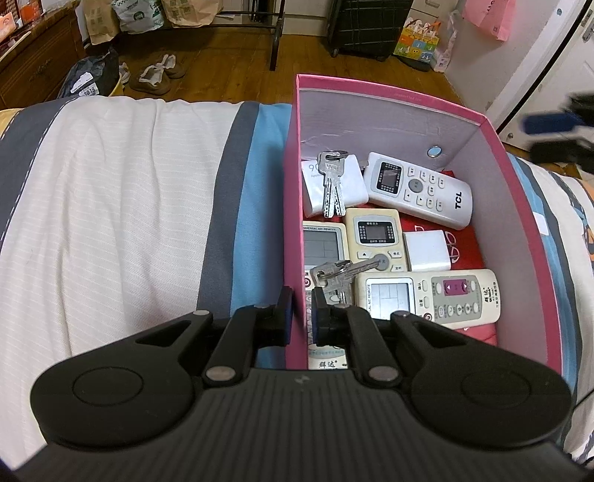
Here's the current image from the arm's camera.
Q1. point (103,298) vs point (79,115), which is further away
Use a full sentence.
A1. For point (103,298) versus point (79,115), the deeper object is point (79,115).

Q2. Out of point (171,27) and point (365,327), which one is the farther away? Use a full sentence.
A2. Of point (171,27) and point (365,327), the one sitting further away is point (171,27).

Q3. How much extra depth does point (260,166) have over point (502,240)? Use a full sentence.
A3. Relative to point (502,240), point (260,166) is further back by 70 millimeters.

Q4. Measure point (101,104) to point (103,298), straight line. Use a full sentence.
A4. Measured point to point, point (101,104) and point (103,298) are 298 millimeters apart.

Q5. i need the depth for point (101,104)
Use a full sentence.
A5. Along the camera's viewing axis, point (101,104) is 308 millimeters out.

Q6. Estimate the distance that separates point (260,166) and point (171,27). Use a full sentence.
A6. The straight-line distance between point (260,166) and point (171,27) is 1182 millimeters.

